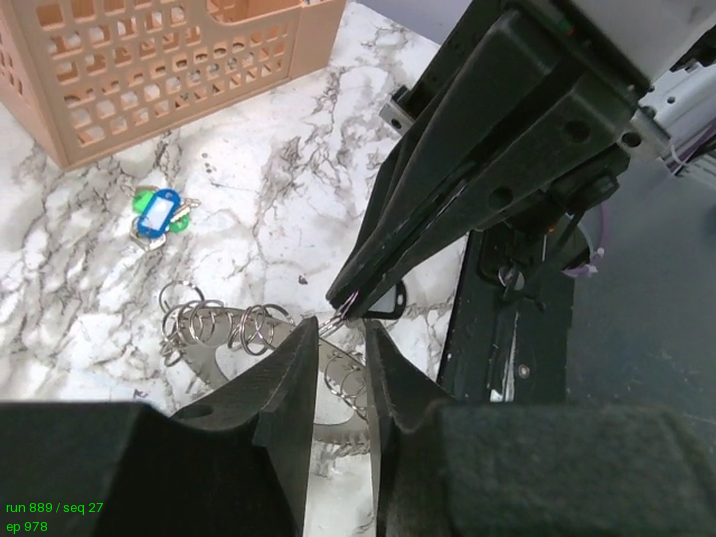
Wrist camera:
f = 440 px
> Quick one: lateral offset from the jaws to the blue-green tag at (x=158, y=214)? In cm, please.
16.1 centimeters to the left
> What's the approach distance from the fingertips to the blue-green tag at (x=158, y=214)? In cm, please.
approx. 18.7 centimeters
